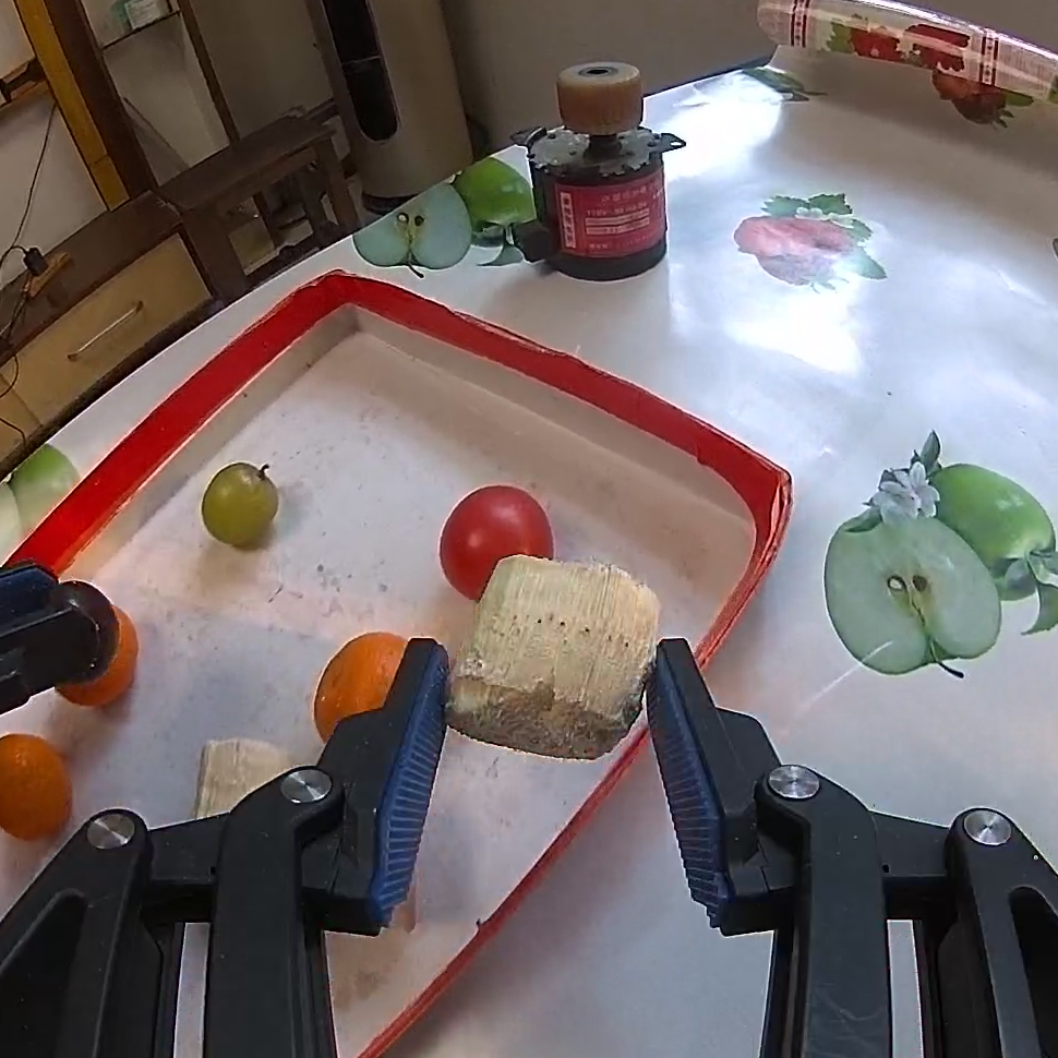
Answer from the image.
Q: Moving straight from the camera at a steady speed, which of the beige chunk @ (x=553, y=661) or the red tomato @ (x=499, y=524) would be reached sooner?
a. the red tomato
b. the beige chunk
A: b
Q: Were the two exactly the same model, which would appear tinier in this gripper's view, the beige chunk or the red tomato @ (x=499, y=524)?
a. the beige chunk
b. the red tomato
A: b
